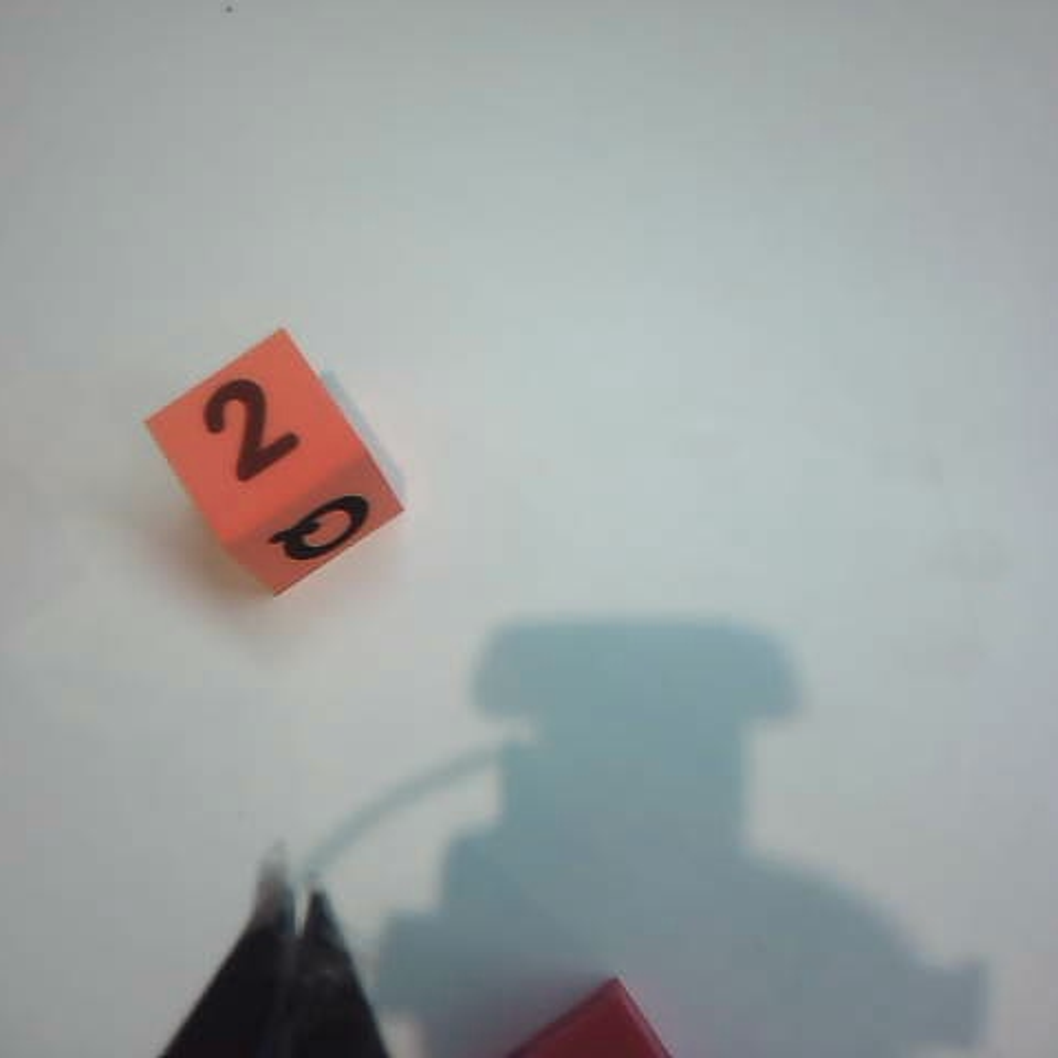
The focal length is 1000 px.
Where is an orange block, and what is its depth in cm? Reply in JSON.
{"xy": [263, 450], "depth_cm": 28.7}
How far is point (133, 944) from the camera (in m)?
0.298
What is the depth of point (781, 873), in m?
0.268
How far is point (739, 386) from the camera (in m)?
0.316
